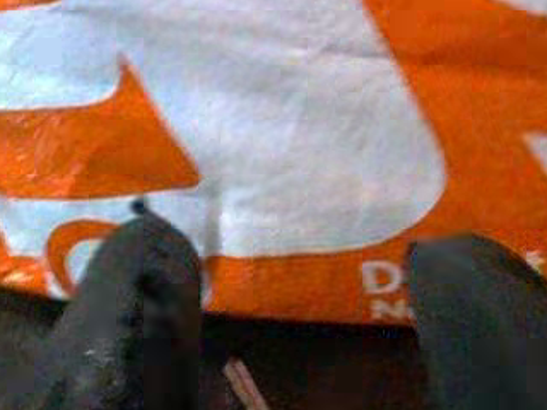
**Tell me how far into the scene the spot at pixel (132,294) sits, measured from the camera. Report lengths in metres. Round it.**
0.07

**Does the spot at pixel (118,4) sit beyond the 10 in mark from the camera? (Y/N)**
N

